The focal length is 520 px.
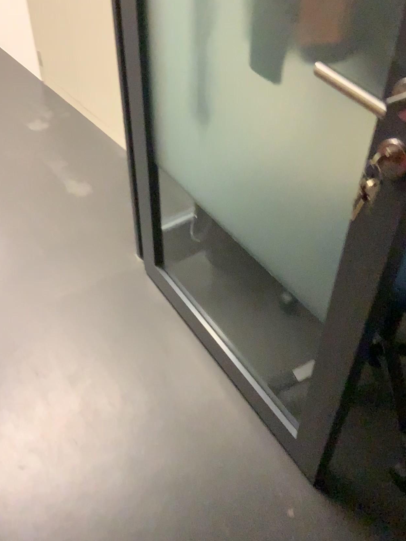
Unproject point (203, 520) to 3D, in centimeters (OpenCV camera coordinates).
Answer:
(0, 61, 129)

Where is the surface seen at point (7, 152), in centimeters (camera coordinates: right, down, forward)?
(-97, -58, 256)

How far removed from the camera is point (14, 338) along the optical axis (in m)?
1.70

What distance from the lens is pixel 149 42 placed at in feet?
4.19

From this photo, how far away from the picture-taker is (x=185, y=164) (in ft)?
4.42

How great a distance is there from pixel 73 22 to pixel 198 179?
156 cm

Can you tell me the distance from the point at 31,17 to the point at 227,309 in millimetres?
2213

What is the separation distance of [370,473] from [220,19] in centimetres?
115

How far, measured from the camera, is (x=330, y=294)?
0.98 m

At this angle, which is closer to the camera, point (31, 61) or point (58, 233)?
point (58, 233)

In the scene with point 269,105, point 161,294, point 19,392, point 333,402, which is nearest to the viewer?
point 269,105

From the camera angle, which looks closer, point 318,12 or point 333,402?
point 318,12

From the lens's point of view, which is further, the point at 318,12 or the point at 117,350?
the point at 117,350

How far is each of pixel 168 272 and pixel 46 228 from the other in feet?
1.93

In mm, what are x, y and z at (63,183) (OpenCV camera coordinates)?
(-632, -391, 2349)

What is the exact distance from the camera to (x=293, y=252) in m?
1.06

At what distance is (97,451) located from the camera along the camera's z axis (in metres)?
1.42

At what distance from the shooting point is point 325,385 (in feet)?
3.61

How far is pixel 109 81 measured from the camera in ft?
7.84

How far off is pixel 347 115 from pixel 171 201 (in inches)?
57.2

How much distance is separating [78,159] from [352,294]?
1.89 meters

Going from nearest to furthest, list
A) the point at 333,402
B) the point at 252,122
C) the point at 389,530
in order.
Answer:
1. the point at 252,122
2. the point at 333,402
3. the point at 389,530

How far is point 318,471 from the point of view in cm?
132
